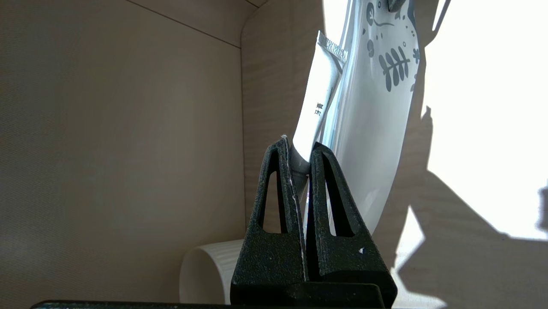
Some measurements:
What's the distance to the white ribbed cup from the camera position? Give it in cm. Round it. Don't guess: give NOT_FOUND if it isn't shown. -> 29 centimeters.
